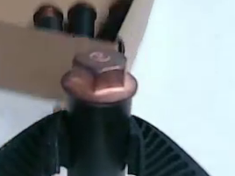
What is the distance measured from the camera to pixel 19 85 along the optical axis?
23.4cm

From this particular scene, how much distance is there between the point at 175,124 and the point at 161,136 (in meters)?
0.111

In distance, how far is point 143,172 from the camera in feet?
0.348

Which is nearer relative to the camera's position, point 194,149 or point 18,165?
point 18,165

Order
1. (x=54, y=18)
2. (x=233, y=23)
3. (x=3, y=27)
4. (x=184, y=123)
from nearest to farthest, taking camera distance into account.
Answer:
(x=3, y=27)
(x=184, y=123)
(x=54, y=18)
(x=233, y=23)

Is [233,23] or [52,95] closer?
[52,95]

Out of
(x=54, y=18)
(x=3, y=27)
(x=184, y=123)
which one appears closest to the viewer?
(x=3, y=27)

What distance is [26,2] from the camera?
0.311 m

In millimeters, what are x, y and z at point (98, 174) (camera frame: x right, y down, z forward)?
(-6, 27, 126)

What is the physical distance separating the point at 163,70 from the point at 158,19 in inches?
2.52

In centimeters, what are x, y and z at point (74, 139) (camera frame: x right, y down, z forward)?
(-1.3, 1.6, 12.4)

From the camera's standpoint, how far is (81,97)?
116mm

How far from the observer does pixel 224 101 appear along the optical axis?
0.816 feet

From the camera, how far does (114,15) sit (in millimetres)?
282

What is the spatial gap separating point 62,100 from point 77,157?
4.41 inches

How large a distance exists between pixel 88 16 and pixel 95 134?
16.3cm

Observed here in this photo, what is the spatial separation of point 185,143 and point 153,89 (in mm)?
45

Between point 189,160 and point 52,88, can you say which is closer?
point 189,160

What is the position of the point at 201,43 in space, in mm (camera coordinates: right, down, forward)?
(62, -33, 294)

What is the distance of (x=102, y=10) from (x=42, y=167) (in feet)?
0.724

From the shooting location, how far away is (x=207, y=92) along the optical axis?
25.4 centimetres

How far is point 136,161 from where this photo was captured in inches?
4.85

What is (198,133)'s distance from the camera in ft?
0.744
